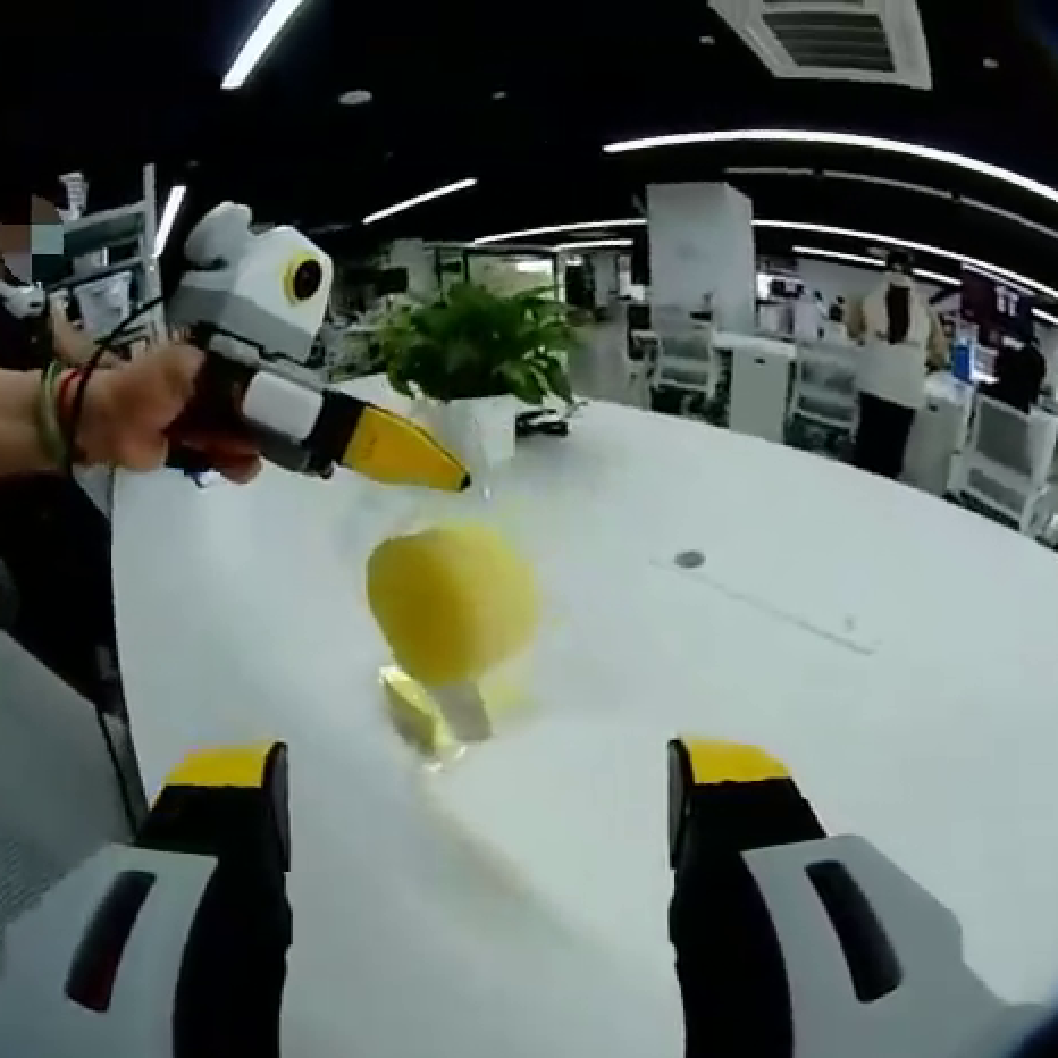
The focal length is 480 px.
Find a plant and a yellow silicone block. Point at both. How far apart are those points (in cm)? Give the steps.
Plant: pixel (477, 341), depth ≈ 72.0 cm
Yellow silicone block: pixel (452, 591), depth ≈ 20.4 cm
Offset in the image plane ≈ 33.5 cm
Depth offset = 72.0 − 20.4 = 51.6 cm
Total distance = √(offset in the image plane² + depth offset²) = √(33.5² + 51.6²) = 61.5 cm
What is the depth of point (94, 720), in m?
0.309
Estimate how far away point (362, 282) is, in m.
5.217
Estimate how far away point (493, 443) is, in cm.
83.6
